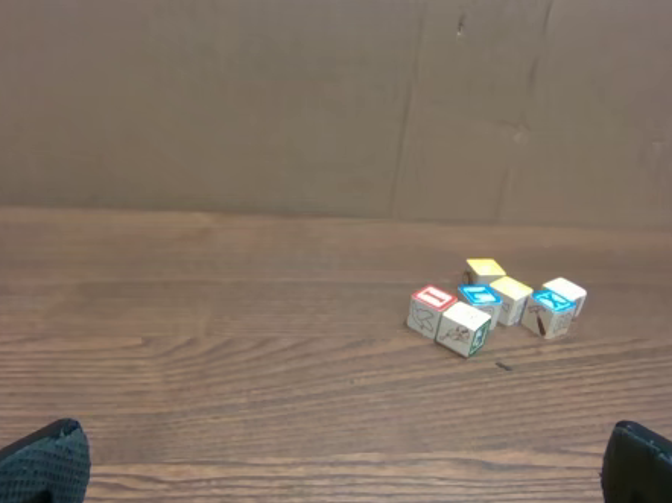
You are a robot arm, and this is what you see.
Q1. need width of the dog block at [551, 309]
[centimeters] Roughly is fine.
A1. 4

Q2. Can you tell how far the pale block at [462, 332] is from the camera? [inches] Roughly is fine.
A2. 15

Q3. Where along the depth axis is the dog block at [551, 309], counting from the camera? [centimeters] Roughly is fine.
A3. 42

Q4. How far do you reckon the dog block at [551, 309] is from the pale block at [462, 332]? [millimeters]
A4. 91

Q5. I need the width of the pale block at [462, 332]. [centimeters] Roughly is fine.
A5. 4

